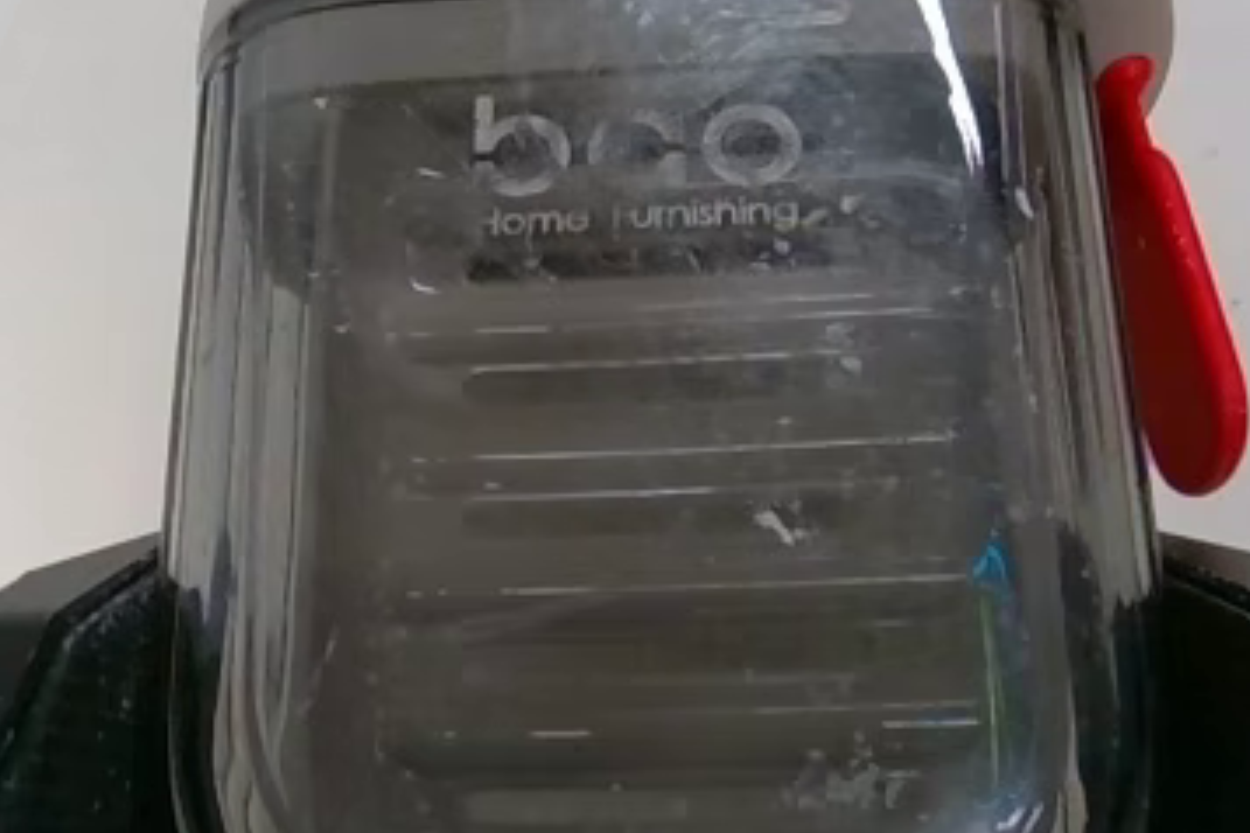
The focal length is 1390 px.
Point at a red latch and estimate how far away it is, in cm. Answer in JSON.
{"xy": [1167, 313], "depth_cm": 9.6}
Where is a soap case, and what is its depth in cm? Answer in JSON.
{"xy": [663, 680], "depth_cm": 8.2}
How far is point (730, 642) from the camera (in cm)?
8.2
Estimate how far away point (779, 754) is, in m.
0.08
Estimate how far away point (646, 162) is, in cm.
9.1
